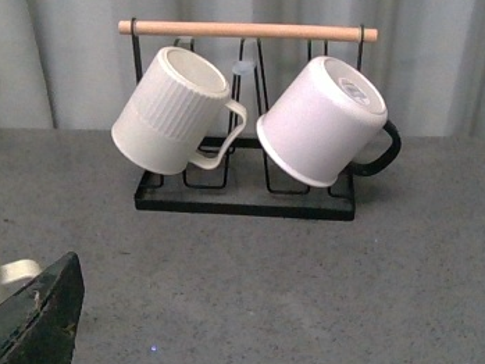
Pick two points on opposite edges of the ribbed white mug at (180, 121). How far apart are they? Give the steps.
Actual size ≈ 11.6 cm
Opposite edges: (151, 171), (214, 66)
Size in the image = √((214 − 151)² + (171 − 66)²) = 122 px
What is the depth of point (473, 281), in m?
0.48
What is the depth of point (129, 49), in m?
0.58
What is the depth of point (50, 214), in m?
0.57
